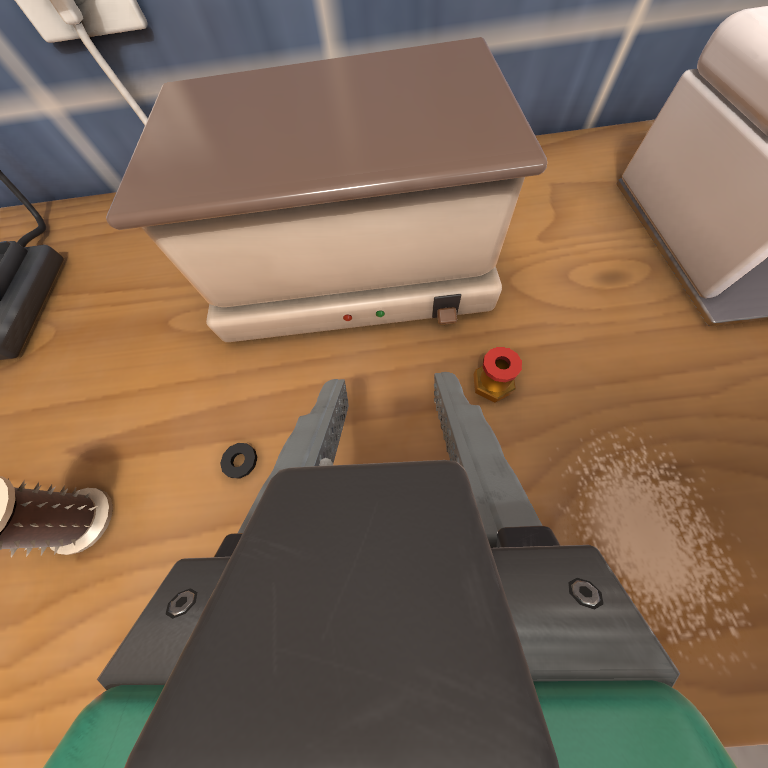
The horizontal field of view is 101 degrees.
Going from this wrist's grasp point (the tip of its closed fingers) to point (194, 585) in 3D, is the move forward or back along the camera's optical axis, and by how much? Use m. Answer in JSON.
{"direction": "back", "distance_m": 0.112}

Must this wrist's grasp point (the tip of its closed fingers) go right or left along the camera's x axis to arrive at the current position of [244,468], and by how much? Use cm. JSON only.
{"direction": "left", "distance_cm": 9.7}

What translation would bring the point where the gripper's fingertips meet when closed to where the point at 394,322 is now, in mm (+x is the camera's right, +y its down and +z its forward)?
(5, -53, 83)

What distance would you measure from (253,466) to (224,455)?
22 millimetres

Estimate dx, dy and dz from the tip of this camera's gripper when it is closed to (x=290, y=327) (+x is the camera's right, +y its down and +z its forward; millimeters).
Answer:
(-76, -47, 76)

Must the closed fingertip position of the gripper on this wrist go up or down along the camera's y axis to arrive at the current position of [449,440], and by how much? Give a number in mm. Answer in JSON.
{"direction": "down", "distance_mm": 18}

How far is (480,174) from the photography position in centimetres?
15.1

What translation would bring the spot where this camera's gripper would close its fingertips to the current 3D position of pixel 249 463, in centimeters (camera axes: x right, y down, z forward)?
(-9.4, 5.0, 4.3)

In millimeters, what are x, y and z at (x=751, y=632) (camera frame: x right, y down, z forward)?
(186, 126, 159)

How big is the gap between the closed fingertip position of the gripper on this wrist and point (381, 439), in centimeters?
5.9

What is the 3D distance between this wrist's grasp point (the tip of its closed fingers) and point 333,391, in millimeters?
32

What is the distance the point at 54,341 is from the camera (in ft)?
0.899

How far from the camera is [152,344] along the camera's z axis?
265 mm

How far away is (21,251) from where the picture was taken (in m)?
0.291

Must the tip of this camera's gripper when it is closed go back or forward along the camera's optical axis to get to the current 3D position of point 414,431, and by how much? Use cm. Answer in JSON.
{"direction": "forward", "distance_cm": 4.8}

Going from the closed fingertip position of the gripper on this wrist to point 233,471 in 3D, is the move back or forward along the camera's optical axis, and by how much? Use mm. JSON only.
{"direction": "forward", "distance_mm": 41}

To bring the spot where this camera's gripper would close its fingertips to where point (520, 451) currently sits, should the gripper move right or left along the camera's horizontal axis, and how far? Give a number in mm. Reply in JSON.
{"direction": "right", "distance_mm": 86}

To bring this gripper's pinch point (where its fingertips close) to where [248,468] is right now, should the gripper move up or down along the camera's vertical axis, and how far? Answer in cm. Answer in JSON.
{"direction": "down", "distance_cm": 5.3}

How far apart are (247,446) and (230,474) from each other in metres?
0.020

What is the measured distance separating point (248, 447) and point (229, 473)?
20mm
